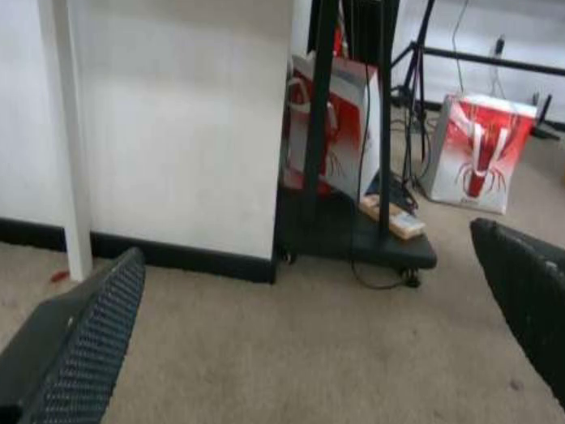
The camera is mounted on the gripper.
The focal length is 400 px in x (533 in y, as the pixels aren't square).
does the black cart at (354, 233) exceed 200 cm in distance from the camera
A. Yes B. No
B. No
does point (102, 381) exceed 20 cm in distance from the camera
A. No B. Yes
A. No
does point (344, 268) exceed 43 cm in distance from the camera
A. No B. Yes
B. Yes
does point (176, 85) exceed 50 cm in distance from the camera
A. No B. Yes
B. Yes
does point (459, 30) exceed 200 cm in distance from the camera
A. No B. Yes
B. Yes
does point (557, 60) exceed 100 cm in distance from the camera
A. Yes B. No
A. Yes
